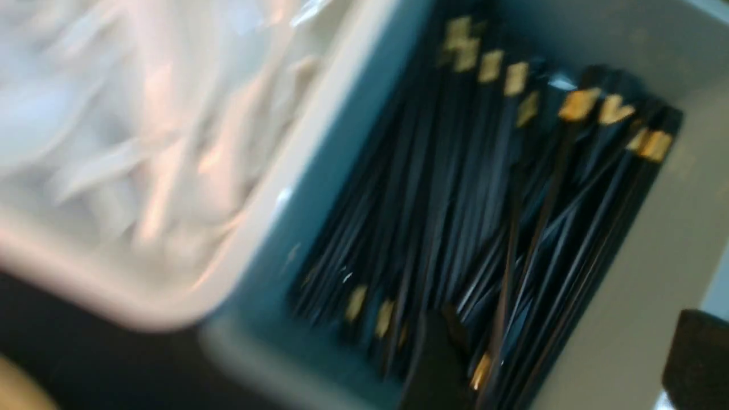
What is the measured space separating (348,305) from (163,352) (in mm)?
117

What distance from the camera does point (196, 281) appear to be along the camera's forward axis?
236mm

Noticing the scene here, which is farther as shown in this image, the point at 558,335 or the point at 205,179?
the point at 558,335

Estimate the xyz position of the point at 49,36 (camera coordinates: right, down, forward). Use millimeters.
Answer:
(-165, -90, 262)

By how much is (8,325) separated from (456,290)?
0.888 ft

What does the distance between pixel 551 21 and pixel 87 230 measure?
11.58 inches

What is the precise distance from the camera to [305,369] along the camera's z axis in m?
0.251

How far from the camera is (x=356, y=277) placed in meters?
0.315

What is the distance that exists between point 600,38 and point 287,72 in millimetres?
193

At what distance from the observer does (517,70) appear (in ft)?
1.074

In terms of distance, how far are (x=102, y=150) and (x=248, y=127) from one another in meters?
0.080

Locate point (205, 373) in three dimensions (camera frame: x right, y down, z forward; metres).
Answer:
(-0.105, 0.098, 0.320)

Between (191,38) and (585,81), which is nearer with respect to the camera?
(191,38)

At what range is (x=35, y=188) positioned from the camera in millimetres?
273

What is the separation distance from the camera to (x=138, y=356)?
0.316 metres

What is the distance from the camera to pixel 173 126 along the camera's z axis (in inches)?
10.72

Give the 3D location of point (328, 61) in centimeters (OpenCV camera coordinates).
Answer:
(-2.3, -7.6, 25.7)

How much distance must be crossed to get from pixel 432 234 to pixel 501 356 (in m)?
0.085

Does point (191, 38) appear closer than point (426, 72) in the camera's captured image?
Yes

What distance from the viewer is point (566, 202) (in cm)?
32.6

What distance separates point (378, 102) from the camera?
0.316m
